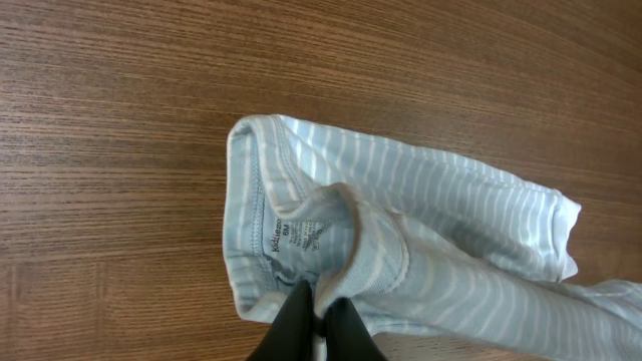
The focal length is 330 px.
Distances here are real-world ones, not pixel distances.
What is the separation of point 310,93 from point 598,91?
27.2 cm

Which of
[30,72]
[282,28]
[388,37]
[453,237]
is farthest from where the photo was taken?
[453,237]

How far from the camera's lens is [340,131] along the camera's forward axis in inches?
8.02

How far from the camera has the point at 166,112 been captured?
0.562 ft

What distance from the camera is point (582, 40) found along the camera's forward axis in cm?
27.6

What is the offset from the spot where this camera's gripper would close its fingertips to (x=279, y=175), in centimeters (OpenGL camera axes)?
(-2.2, 3.7, -8.4)

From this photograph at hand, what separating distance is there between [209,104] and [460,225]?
190 millimetres

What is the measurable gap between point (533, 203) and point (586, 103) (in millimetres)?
109

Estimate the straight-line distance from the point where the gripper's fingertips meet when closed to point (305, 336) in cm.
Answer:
2.9

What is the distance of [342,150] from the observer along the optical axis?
0.202 metres

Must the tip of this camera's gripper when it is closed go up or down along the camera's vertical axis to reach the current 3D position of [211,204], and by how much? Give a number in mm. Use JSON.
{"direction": "up", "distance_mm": 21}

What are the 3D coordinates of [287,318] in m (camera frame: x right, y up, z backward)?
(-0.007, -0.029, -0.070)

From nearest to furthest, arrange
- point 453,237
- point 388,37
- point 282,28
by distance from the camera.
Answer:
point 282,28, point 388,37, point 453,237

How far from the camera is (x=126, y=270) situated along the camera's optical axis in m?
0.172

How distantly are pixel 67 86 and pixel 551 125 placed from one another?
337 mm

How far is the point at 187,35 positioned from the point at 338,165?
0.362ft

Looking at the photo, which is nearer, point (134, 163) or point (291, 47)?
point (134, 163)

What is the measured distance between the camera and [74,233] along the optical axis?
162 mm

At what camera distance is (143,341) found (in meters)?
0.178

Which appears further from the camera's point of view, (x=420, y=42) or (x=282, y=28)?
(x=420, y=42)

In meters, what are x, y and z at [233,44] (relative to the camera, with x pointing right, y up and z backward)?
(-0.049, 0.076, -0.180)

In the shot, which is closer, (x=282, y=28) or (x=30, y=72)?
(x=30, y=72)

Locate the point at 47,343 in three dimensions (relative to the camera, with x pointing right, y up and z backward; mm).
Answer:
(-138, -82, -162)

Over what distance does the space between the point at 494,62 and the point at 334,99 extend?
13.5 centimetres

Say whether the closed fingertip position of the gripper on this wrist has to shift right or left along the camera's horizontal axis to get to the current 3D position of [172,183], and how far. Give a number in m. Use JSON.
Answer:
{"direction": "left", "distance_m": 0.080}

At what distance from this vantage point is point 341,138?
203 millimetres

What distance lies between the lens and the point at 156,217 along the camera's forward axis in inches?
6.87
